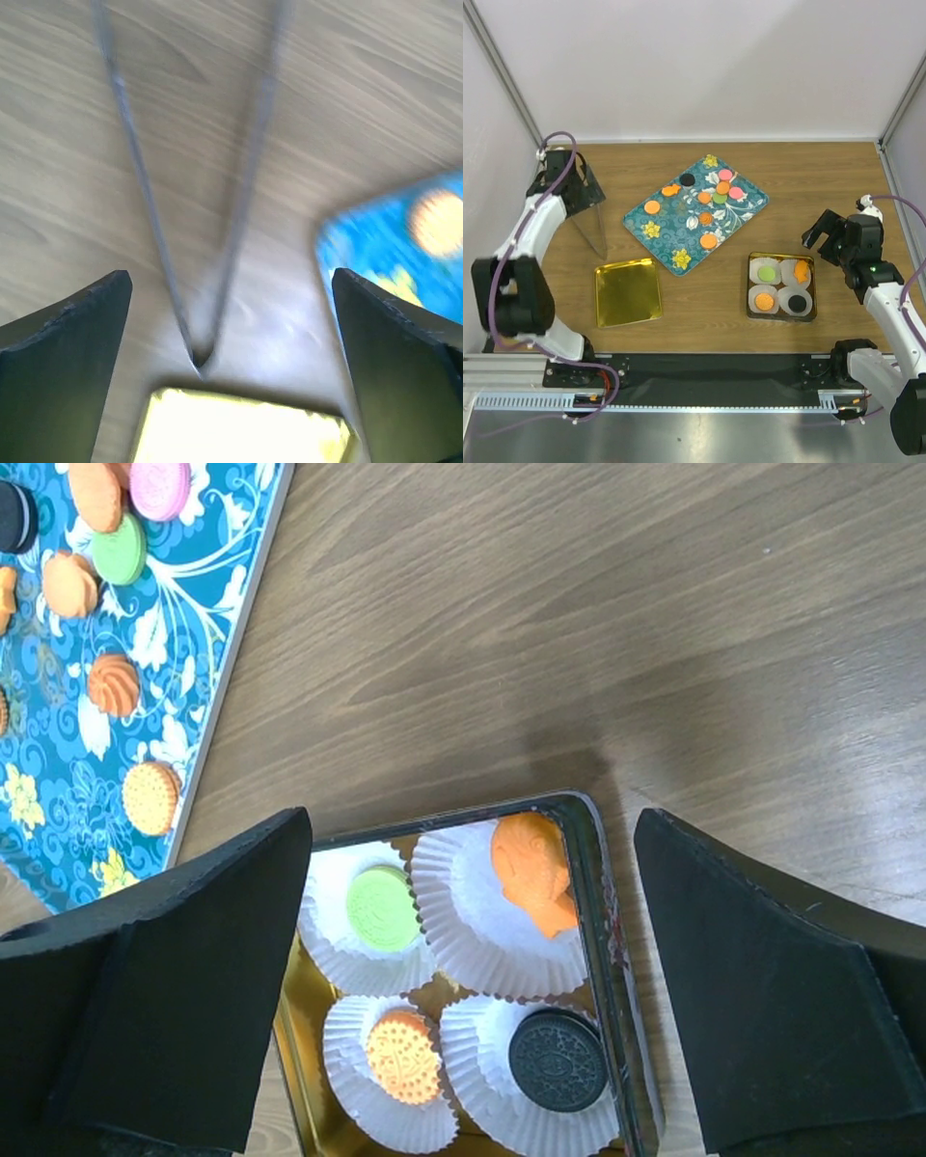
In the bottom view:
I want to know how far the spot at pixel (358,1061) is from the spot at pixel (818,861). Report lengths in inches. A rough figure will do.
9 in.
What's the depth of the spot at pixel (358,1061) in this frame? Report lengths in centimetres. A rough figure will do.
30 cm.
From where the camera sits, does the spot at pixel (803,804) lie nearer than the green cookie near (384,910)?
Yes.
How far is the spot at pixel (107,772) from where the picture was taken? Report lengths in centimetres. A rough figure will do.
38 cm.
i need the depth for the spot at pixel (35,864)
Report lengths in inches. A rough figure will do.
17 in.
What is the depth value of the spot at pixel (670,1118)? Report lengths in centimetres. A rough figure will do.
24 cm.
